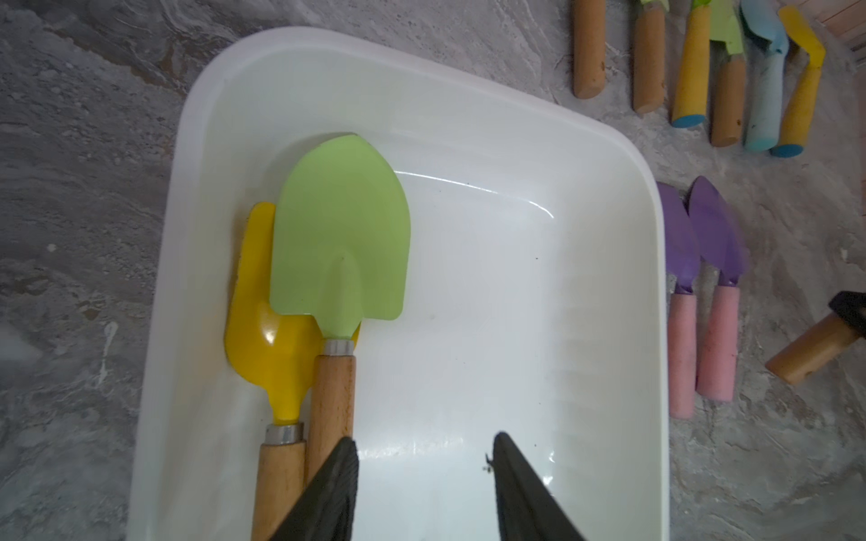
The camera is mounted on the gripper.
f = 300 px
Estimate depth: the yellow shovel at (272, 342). 14.6 centimeters
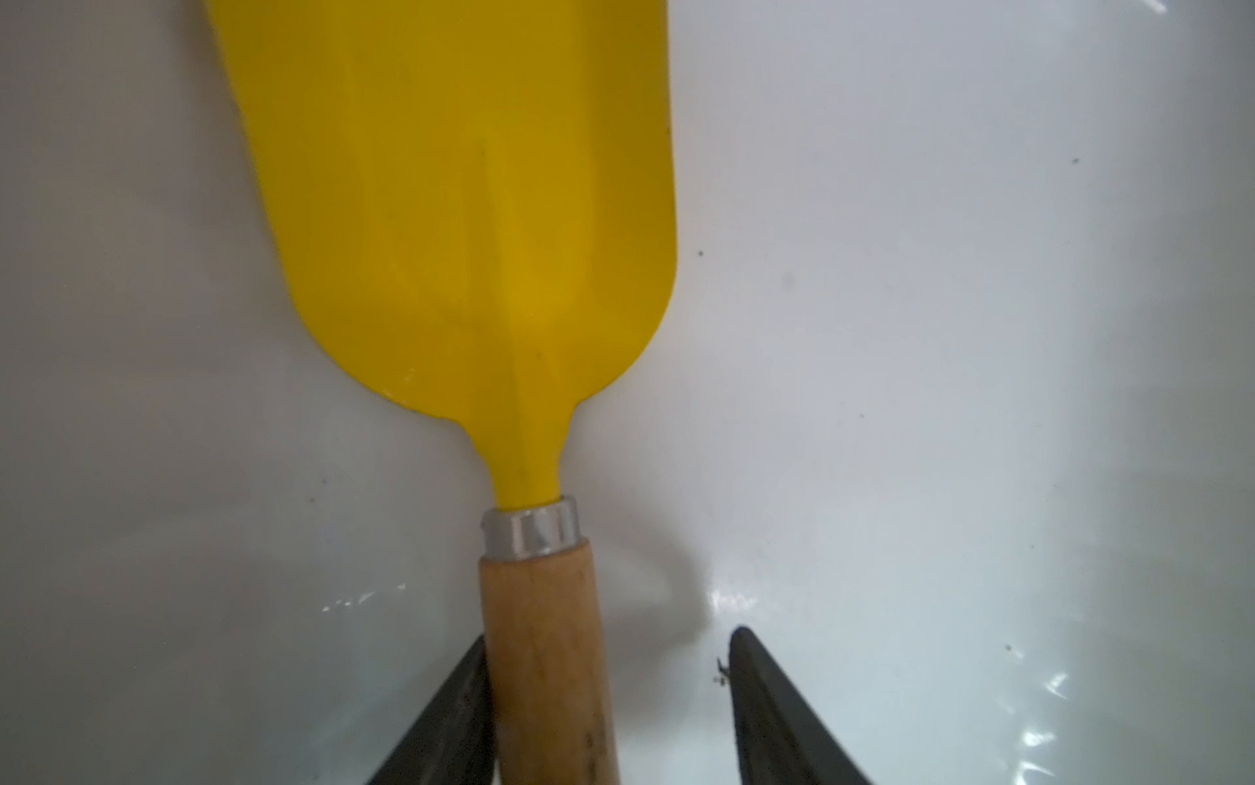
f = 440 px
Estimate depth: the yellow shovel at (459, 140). 7.5 centimeters
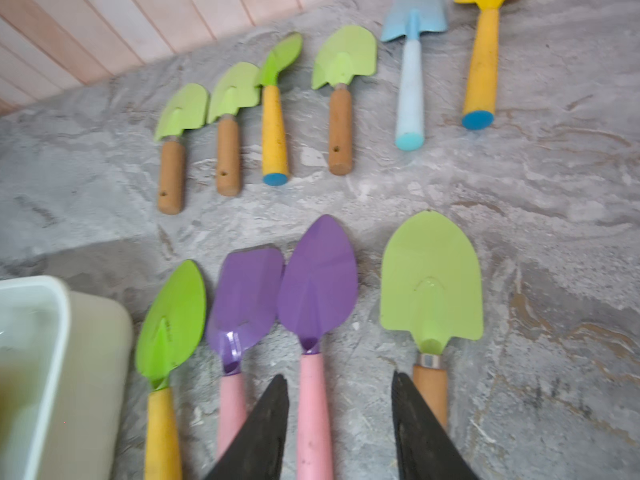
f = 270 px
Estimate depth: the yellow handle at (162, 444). 20.3 centimeters
